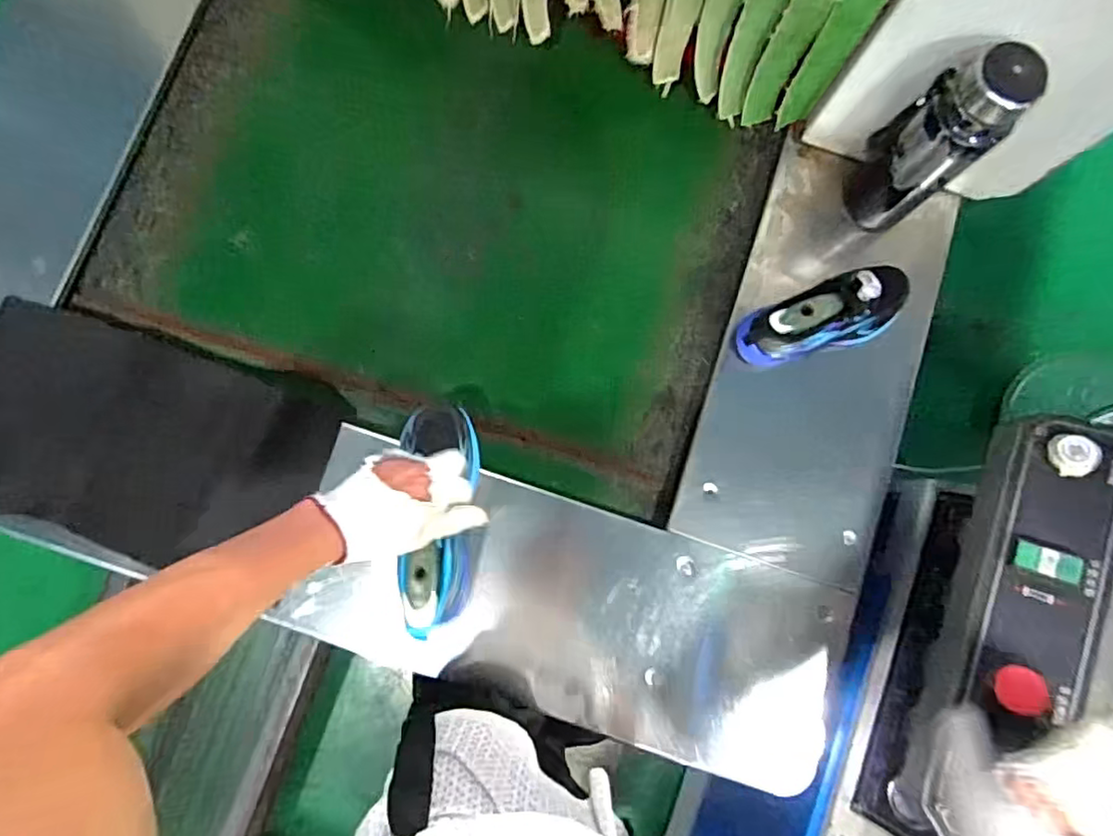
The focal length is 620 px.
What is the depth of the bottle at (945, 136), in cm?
68.9
